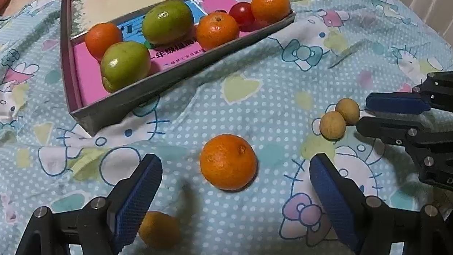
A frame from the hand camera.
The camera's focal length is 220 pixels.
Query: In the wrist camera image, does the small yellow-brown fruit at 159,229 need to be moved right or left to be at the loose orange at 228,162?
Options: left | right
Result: right
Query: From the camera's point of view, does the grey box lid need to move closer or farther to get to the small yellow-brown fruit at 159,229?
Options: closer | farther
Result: closer
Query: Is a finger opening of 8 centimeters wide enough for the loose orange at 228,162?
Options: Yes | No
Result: Yes
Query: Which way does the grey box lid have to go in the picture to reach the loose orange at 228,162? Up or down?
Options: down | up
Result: down
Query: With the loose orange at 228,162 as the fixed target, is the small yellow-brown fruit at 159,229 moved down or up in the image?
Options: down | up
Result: up
